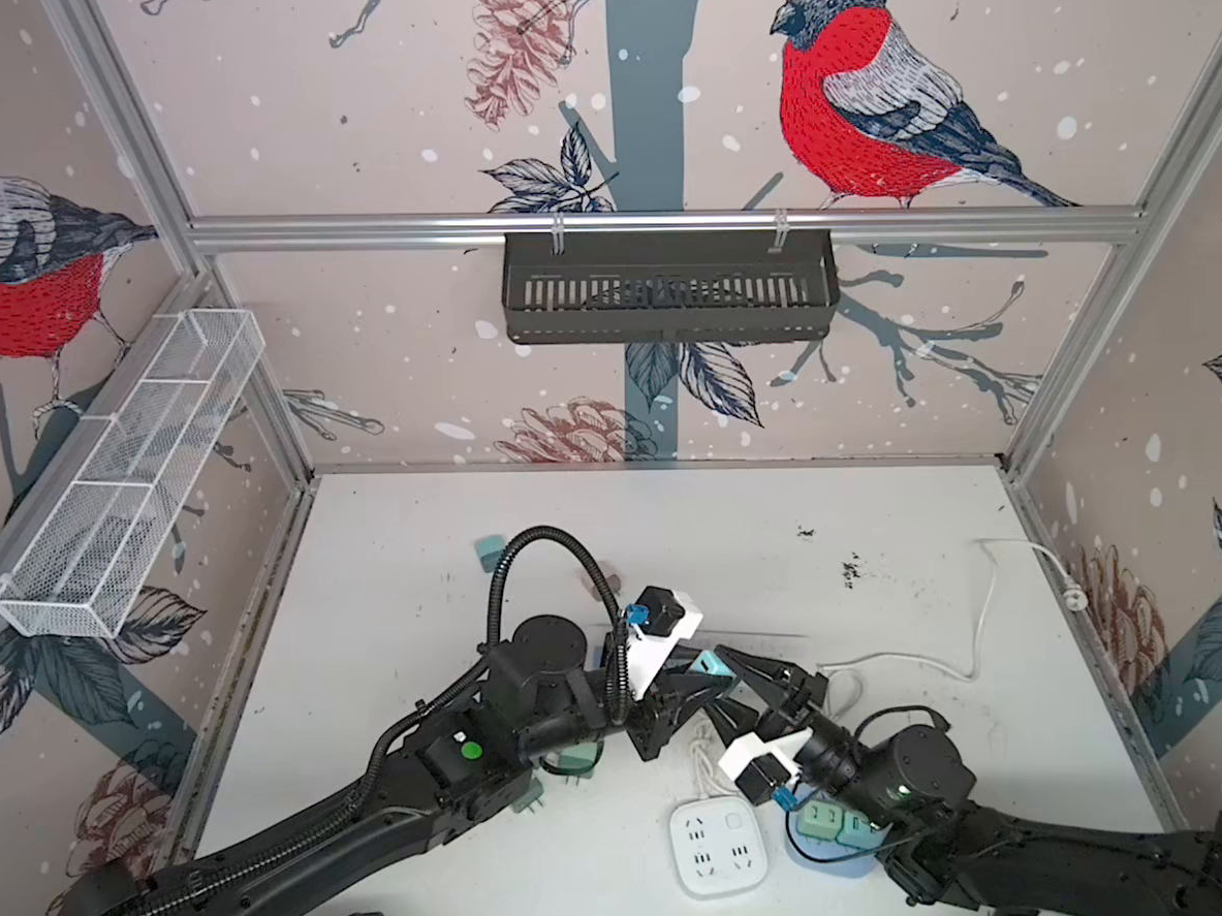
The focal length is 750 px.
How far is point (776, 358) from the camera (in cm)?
113.9
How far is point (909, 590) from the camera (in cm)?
107.5
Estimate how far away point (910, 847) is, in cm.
60.8
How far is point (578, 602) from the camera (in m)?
1.074
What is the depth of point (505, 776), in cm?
56.0
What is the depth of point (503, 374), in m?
1.146
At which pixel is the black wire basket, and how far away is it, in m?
(562, 287), 0.955 m
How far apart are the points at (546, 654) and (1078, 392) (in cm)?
97.3
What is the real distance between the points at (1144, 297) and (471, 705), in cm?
100.5
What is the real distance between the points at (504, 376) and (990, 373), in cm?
74.5
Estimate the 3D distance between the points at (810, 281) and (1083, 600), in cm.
61.7
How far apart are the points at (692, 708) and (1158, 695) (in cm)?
67.7
